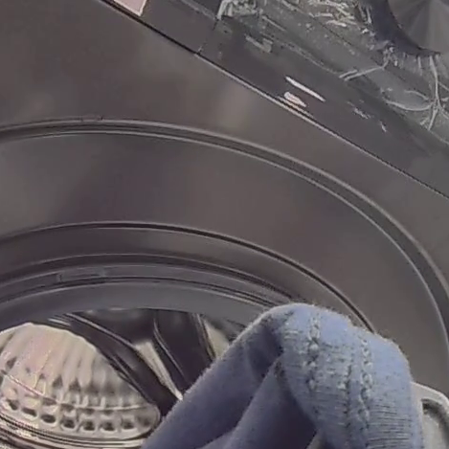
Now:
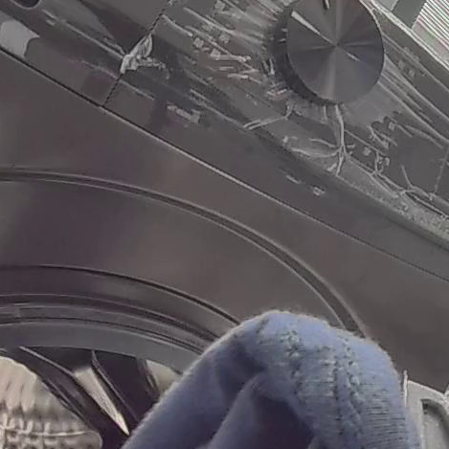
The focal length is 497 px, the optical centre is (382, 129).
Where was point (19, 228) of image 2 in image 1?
[106, 183]
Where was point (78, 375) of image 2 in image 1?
[139, 348]
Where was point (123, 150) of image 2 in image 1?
[218, 100]
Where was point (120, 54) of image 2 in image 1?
out of view
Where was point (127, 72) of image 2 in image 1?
[224, 18]
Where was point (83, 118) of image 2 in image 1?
[177, 66]
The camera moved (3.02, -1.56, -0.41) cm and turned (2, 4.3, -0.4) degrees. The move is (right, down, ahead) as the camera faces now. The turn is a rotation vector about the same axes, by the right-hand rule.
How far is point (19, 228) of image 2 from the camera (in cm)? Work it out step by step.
Same point in image 1: (106, 183)
Lens distortion: too large to triangulate
Depth by eye ~ 19.6 cm
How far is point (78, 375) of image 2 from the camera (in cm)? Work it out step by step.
Same point in image 1: (139, 348)
Lens distortion: too large to triangulate
Depth by eye ~ 46.1 cm
